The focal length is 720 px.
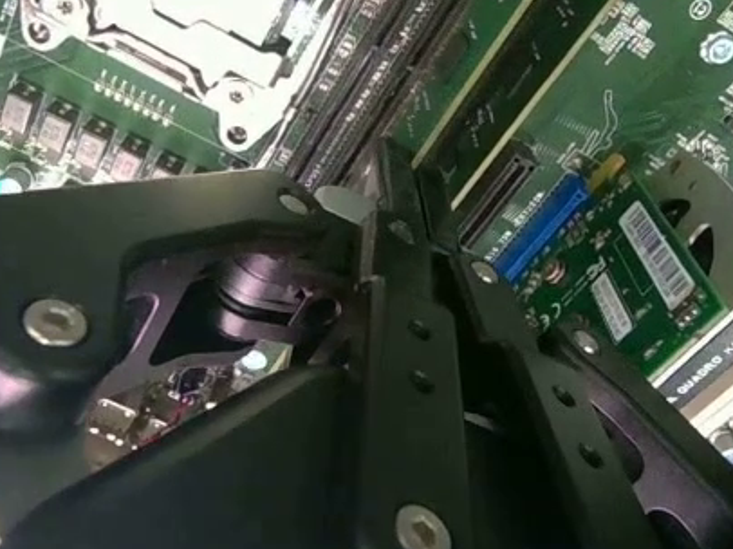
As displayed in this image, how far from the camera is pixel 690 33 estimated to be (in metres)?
0.173

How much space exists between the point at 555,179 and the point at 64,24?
0.135 metres

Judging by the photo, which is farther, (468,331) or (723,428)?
(723,428)

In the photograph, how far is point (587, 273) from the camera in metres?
0.175

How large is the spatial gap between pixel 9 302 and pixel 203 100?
12.0 cm

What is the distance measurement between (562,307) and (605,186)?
34 mm

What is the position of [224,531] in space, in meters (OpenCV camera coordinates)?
(-0.013, 0.023, 0.065)

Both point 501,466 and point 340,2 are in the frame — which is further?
point 340,2

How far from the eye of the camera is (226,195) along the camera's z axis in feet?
0.357

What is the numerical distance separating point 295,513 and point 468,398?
0.045 meters

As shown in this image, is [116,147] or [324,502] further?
[116,147]

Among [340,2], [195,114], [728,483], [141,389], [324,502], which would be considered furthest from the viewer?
[141,389]

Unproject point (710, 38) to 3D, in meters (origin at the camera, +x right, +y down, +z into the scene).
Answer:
(0.084, -0.058, 0.173)

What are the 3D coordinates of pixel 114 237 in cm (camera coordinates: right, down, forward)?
(-3.1, -0.5, 8.8)

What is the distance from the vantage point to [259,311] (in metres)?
0.115

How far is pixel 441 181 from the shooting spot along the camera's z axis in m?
0.163

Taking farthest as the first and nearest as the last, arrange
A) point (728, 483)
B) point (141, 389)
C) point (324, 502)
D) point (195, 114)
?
point (141, 389), point (195, 114), point (728, 483), point (324, 502)

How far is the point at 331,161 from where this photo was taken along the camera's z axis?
0.637 feet

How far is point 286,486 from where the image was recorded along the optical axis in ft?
0.239

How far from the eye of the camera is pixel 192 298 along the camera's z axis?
0.111 meters

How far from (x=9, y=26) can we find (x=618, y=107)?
0.158 m

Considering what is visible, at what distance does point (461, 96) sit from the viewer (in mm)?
163
